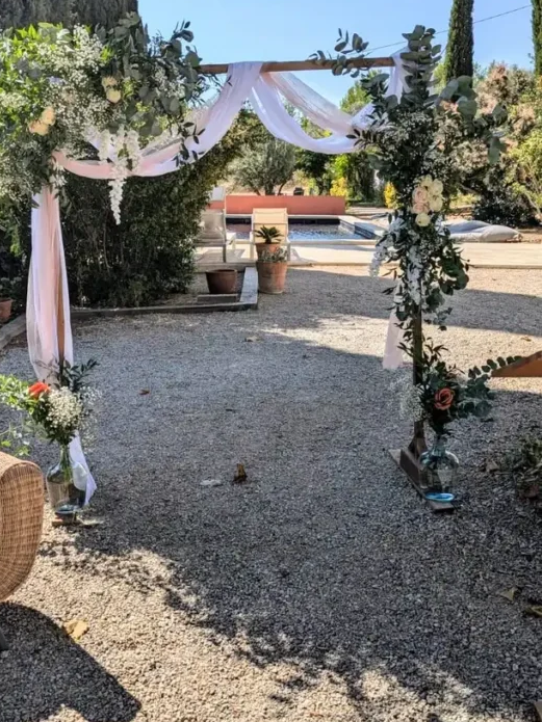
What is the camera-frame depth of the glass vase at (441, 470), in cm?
356.1
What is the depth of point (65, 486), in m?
3.520
